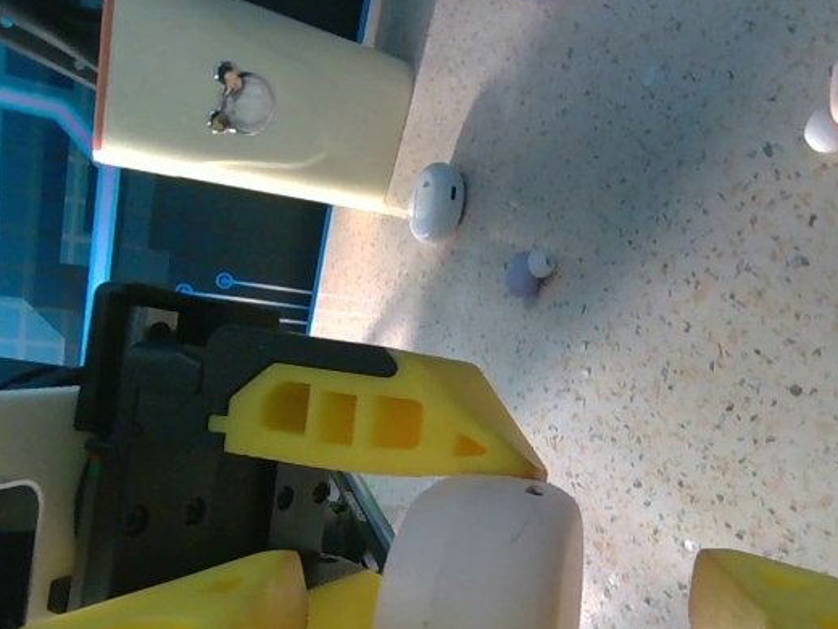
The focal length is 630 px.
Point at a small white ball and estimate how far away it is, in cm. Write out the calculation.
Pixel: (824, 133)
Endpoints: (811, 118), (837, 151)
Apparent size = sqrt((837 - 811)**2 + (151 - 118)**2) = 42 px
Actual size ~ 1.1 cm
Depth = focal length * actual size / apparent size = 630 * 1.1 / 42 = 16.5 cm
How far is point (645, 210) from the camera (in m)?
0.239
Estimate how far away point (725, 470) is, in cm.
19.4
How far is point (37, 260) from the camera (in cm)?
60.7
